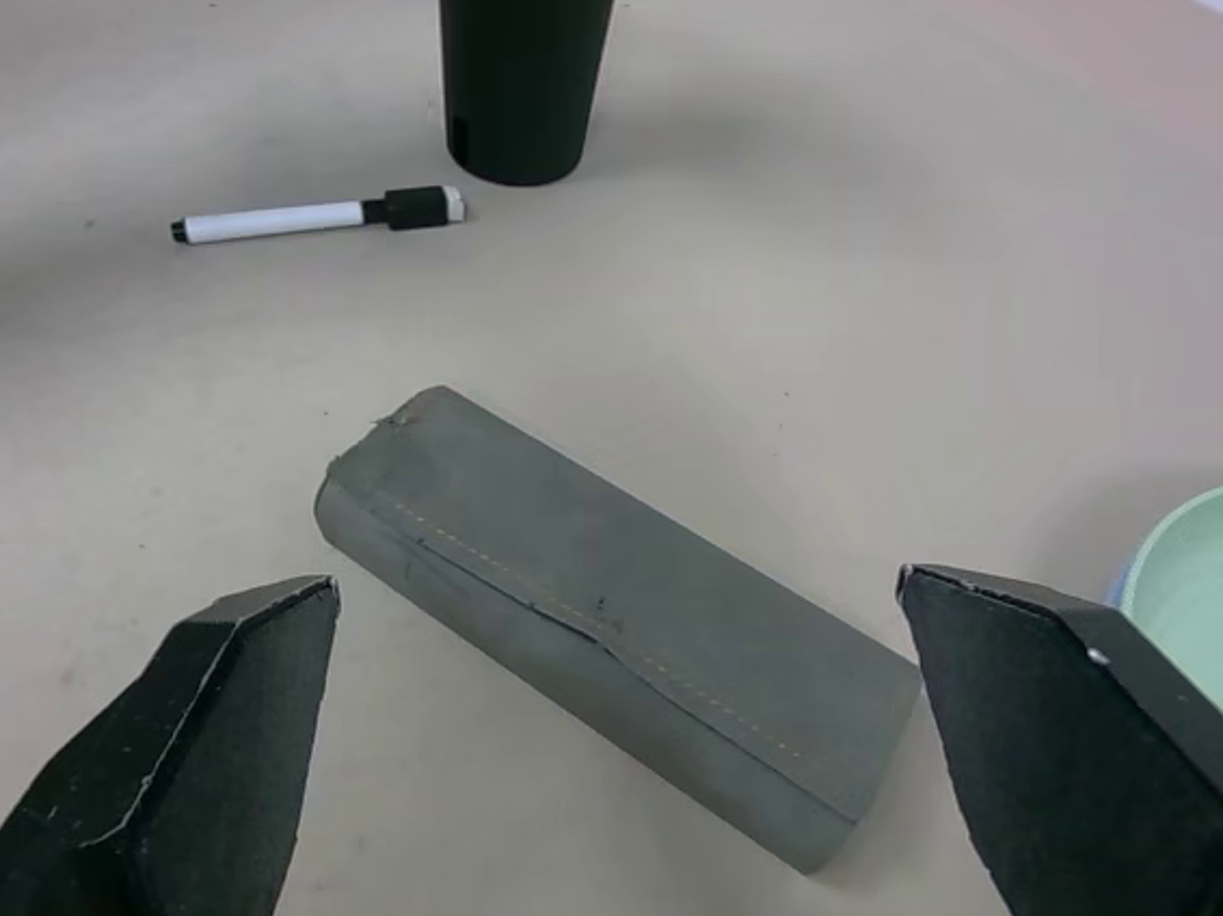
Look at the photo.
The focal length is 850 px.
Input: How far is the grey case from me, looking through this camera in centimetres? Reply in plain English.
Output: In camera coordinates, the grey case has a depth of 21.7 centimeters.
Input: The grey case length in centimetres? Reply in plain English.
Output: In real life, the grey case is about 15.9 centimeters long.
Input: What does the grey case measure across in centimetres? Reply in plain English.
Output: For the grey case, the width is 5.6 centimeters.
